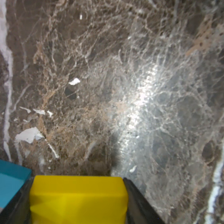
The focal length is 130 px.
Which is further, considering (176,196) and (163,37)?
(176,196)

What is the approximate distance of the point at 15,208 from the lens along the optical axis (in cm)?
5.8

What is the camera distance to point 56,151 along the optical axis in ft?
0.339

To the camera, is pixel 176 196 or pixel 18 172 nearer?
pixel 18 172

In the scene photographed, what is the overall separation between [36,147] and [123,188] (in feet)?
0.233

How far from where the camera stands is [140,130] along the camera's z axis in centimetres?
11.2

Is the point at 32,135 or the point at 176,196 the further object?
the point at 176,196

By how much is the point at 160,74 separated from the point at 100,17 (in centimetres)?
5.5

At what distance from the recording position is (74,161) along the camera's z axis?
0.108m

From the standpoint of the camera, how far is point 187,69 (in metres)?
0.108

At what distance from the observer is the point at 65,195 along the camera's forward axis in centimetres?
7.5

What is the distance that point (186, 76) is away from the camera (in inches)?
4.29

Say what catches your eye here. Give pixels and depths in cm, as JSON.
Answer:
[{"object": "yellow rectangular block", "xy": [78, 199], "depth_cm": 7.8}]

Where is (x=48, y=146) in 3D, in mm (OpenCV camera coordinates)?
(-52, 26, 101)

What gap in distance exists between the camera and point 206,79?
112 millimetres

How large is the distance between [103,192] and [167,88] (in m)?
0.079

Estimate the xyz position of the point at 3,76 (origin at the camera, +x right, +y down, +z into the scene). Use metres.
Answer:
(-0.080, -0.025, 0.084)

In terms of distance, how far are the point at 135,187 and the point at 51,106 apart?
7.7 cm
